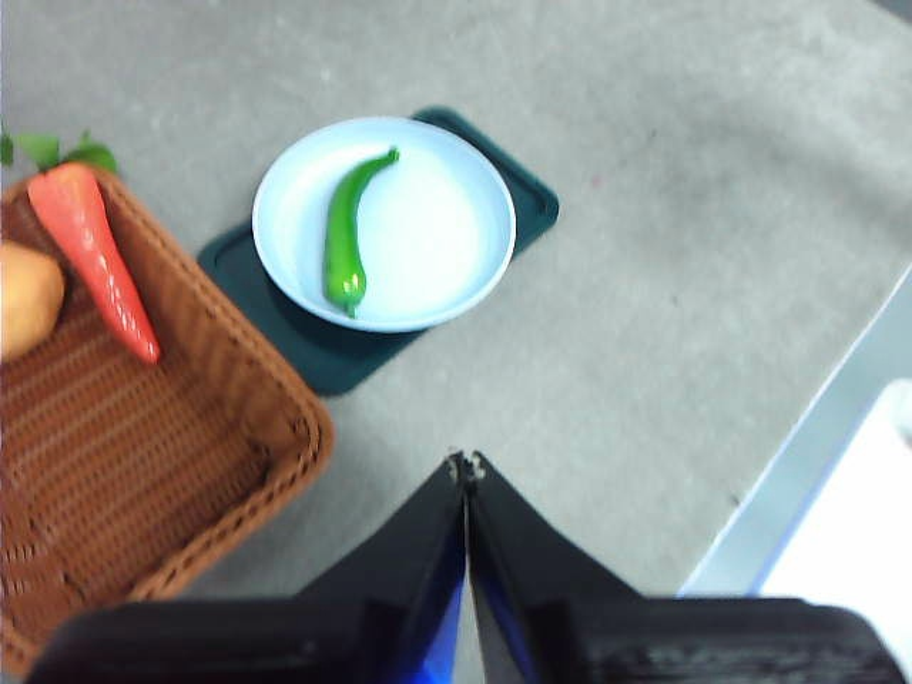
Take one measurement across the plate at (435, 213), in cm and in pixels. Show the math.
Actual span ≈ 20.5 cm
Edge pixels: (252, 224), (515, 224)
Apparent span = 515 - 252 = 263 px
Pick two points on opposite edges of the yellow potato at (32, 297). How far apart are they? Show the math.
Actual span ≈ 6.3 cm
Edge pixels: (32, 250), (32, 348)
Apparent span = 348 - 250 = 98 px
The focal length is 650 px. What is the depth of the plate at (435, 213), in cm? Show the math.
Distance from the camera = focal length · actual span / apparent span = 650 · 20.5 / 263 = 50.7 cm
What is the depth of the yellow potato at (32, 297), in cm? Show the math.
Distance from the camera = focal length · actual span / apparent span = 650 · 6.3 / 98 = 41.8 cm
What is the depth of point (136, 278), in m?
0.45
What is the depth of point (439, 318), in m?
0.47
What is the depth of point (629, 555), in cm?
42.8
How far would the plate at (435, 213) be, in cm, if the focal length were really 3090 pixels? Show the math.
Distance from the camera = focal length · actual span / apparent span = 3090 · 20.5 / 263 = 240.9 cm
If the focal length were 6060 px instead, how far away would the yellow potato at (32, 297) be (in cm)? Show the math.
Distance from the camera = focal length · actual span / apparent span = 6060 · 6.3 / 98 = 389.6 cm
